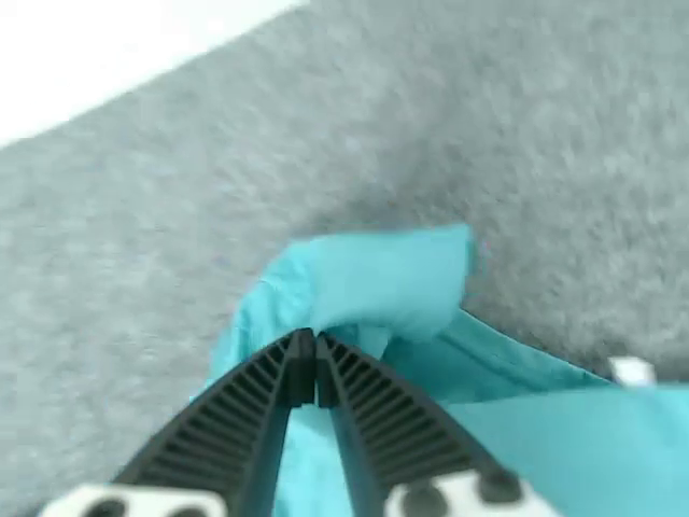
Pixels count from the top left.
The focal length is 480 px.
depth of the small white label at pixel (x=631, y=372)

About 8.7 inches.

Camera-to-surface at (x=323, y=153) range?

About 10.6 inches.

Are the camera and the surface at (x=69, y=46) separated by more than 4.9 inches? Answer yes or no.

Yes.

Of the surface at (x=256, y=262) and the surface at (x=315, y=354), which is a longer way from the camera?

The surface at (x=256, y=262).

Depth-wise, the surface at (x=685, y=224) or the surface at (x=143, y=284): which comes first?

The surface at (x=685, y=224).

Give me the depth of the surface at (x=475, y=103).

About 10.3 inches.

